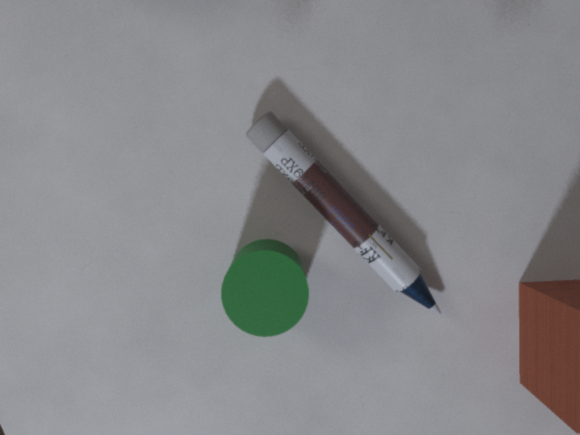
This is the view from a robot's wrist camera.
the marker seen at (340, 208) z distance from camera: 265mm.
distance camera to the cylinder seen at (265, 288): 245mm.
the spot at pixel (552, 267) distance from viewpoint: 289mm.
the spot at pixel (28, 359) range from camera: 287mm.
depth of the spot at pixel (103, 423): 292mm.
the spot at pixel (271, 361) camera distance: 290mm.
